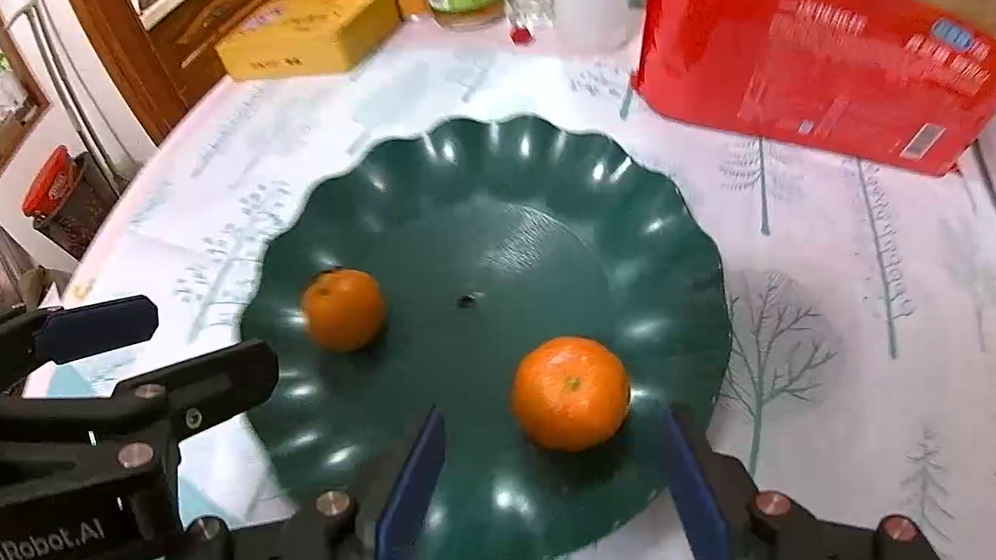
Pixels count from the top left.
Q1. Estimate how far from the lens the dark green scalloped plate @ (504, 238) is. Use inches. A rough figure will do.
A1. 10

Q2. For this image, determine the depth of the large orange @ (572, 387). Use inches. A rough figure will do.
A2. 7

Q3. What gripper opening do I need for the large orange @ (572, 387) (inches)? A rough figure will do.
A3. 2

